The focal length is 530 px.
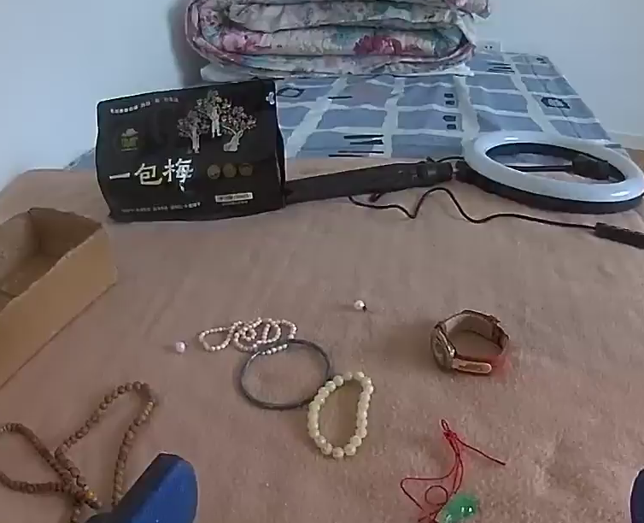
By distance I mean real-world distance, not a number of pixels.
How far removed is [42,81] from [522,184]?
84.5cm

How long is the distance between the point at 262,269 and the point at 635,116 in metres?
1.637

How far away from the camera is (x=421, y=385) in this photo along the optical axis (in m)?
0.366

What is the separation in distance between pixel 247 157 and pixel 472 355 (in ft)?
1.174

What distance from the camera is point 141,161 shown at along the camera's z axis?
62.0cm

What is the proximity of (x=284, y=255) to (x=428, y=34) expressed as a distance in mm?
899

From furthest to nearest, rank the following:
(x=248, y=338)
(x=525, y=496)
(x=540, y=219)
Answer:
(x=540, y=219) > (x=248, y=338) > (x=525, y=496)

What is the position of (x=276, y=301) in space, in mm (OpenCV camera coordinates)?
(-42, 35, 474)

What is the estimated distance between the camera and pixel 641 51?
1.442 m

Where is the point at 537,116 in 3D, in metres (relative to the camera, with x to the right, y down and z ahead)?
(0.417, -0.296, 0.955)

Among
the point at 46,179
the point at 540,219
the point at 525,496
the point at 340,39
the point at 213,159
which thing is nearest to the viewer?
the point at 525,496

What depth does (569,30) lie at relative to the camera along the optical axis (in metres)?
1.480

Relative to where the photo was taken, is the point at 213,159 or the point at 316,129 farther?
the point at 316,129

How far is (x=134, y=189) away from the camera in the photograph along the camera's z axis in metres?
0.627

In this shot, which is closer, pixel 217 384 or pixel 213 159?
pixel 217 384

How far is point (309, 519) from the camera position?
0.935ft

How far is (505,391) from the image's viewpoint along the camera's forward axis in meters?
0.352

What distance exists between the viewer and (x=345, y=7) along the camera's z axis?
3.880ft

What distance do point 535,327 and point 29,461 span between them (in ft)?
1.376

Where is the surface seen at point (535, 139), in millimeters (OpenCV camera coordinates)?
(324, -195, 755)

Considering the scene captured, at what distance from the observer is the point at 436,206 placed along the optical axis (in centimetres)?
60.2

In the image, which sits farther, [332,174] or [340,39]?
[340,39]

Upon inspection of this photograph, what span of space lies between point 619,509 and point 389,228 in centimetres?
37.8
